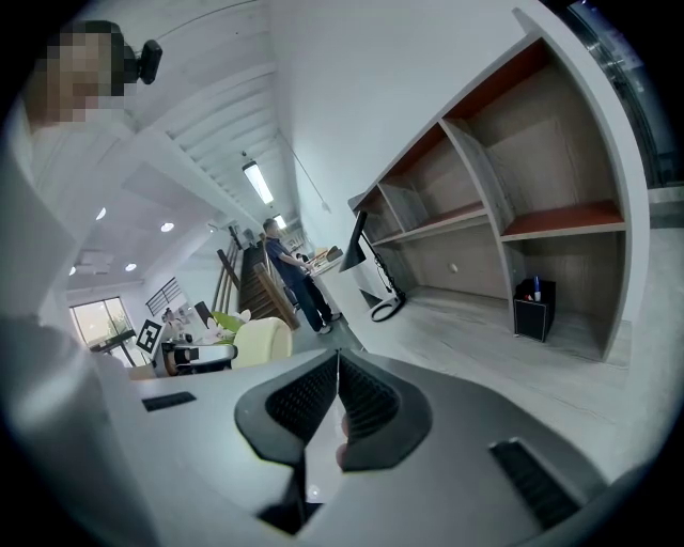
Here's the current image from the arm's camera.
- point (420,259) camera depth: 0.770 meters
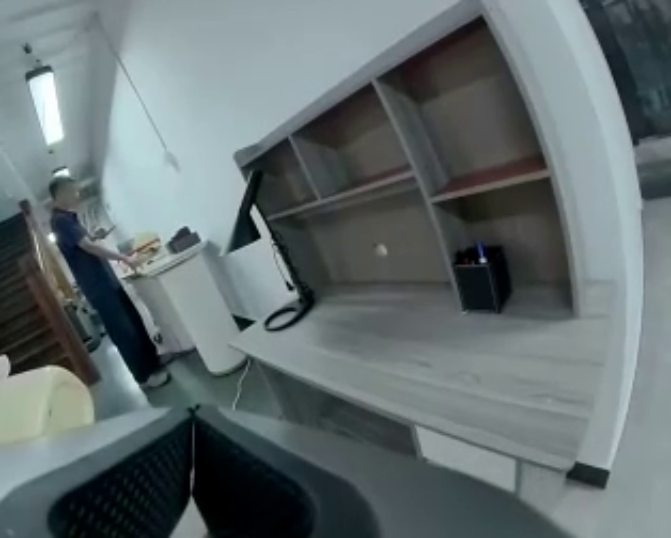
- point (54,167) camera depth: 3.045 meters
